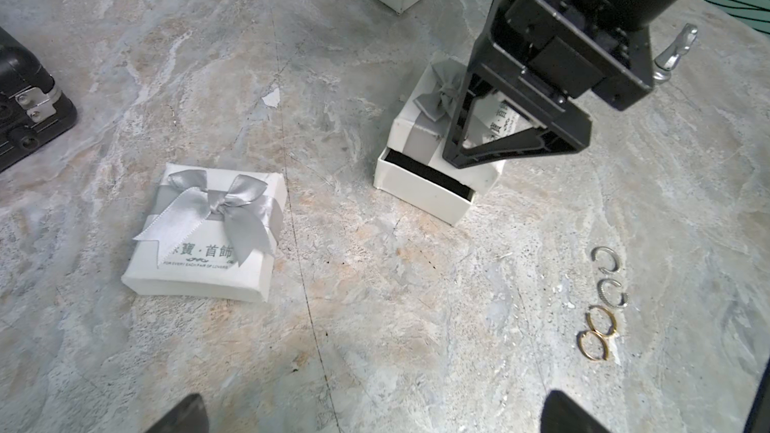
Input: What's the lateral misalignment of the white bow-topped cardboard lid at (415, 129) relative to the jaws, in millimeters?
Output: 27 mm right
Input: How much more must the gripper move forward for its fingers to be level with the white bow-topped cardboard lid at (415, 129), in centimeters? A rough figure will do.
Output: 16 cm
